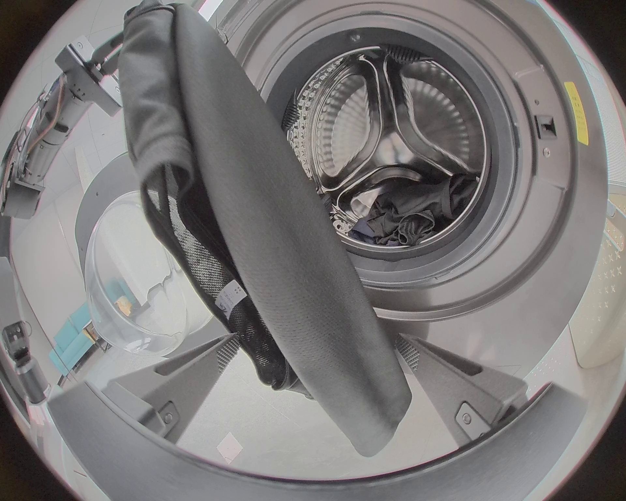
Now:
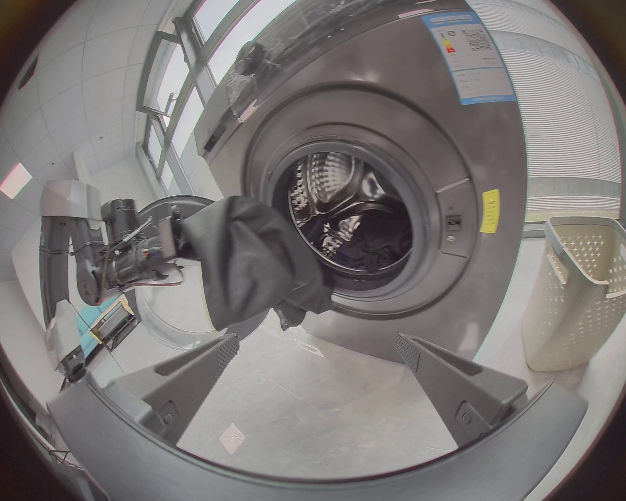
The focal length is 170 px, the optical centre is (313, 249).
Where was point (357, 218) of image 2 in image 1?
[375, 192]
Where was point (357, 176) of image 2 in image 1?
[375, 134]
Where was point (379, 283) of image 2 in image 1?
[427, 258]
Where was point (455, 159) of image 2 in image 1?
moved
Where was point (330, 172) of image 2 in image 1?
[339, 134]
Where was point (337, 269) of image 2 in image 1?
[357, 247]
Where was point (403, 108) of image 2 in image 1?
out of view
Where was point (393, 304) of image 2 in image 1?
[454, 289]
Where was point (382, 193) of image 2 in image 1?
[408, 156]
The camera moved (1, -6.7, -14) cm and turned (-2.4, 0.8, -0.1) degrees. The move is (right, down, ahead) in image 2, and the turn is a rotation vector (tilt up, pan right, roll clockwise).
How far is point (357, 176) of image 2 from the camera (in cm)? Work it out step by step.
In image 1: (375, 134)
Lens distortion: too large to triangulate
Depth by eye: about 47.9 cm
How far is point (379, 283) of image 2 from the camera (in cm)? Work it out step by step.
In image 1: (427, 258)
Lens distortion: too large to triangulate
Depth by eye: about 33.8 cm
